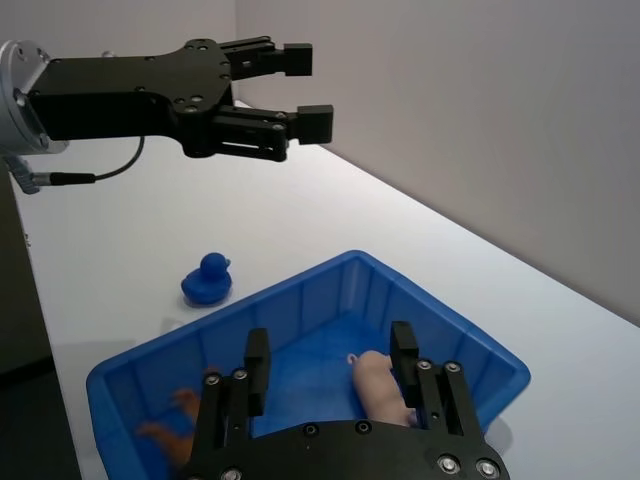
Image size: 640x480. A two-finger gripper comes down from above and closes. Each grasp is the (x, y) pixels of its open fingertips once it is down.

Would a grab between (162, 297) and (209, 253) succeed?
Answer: No

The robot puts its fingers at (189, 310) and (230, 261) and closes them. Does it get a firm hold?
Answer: Yes

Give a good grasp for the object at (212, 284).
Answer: [[165, 294], [249, 273]]

